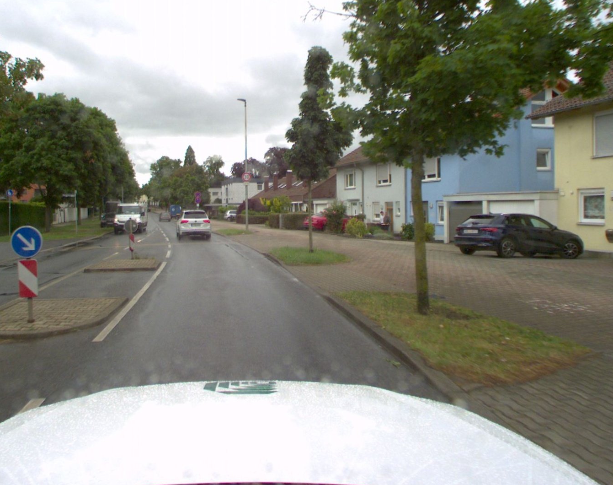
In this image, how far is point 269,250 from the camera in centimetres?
1615

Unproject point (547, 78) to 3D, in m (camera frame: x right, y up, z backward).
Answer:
(3.28, 2.29, -6.72)

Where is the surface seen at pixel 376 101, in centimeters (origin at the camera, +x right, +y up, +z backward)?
(103, 220, -713)

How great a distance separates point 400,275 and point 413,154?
5.13 metres

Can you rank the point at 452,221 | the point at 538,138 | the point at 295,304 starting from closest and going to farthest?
the point at 295,304, the point at 452,221, the point at 538,138

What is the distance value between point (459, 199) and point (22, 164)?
1044 inches

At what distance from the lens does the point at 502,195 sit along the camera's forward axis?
20.8m

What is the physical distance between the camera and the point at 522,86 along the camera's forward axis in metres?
6.74

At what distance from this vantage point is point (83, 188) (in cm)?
3022

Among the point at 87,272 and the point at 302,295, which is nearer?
the point at 302,295

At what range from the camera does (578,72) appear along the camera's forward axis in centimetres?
676

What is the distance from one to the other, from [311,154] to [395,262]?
4.27 metres

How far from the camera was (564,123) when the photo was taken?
62.2 feet

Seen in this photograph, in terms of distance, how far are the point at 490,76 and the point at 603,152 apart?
14463 millimetres

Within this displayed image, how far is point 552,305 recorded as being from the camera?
8366 millimetres

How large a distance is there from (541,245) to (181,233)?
1606cm

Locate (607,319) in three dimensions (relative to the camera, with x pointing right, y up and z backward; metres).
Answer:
(4.31, -1.08, -7.48)

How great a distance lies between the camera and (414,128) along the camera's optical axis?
6616 millimetres

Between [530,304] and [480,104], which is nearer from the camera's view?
[480,104]

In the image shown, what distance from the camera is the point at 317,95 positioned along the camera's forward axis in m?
7.26

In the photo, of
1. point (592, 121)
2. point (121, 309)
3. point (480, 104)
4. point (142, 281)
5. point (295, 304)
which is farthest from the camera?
point (592, 121)

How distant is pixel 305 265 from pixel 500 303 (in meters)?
5.54

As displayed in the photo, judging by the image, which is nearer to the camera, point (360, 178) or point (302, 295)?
point (302, 295)
